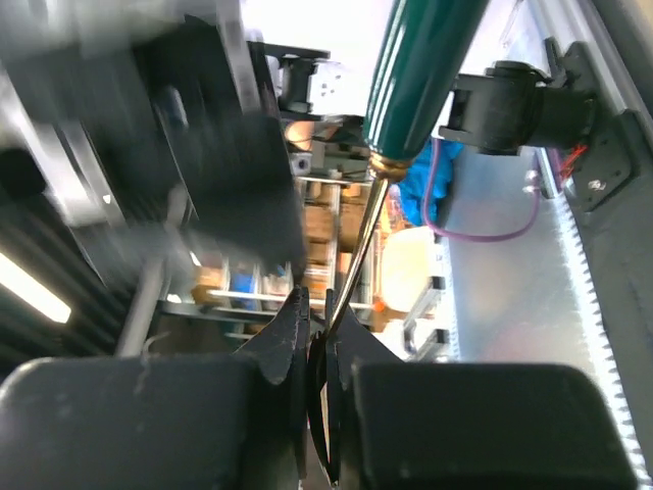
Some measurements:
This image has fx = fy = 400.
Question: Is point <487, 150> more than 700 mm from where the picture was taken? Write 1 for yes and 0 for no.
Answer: 0

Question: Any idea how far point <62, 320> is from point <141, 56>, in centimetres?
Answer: about 382.1 cm

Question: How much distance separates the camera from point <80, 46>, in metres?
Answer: about 0.146 m

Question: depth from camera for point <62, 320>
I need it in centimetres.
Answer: about 326.0 cm

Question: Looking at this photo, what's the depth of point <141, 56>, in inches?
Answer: about 6.1 in

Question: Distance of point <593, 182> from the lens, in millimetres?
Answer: about 402 mm

